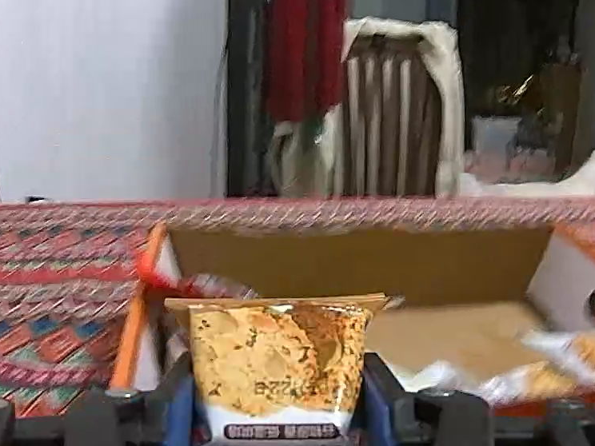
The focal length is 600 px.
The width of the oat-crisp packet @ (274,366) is 3.7cm.
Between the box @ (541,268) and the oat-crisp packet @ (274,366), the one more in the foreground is the oat-crisp packet.
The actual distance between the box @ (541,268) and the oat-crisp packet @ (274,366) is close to 41.6cm.
